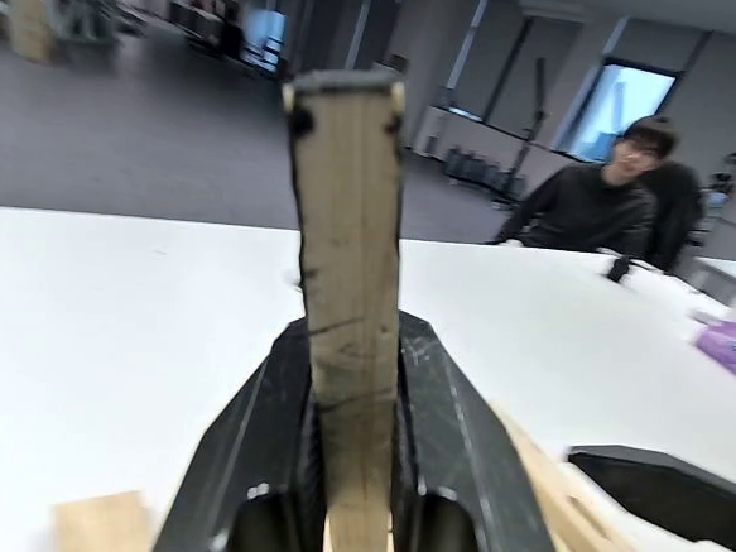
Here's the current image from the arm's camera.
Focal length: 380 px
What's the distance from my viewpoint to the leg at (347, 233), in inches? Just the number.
2.1

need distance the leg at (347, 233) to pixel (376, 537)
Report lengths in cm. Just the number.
5.7

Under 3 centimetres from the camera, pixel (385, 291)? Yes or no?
no

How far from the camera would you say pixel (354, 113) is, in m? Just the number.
0.051

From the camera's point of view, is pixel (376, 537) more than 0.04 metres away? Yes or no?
yes

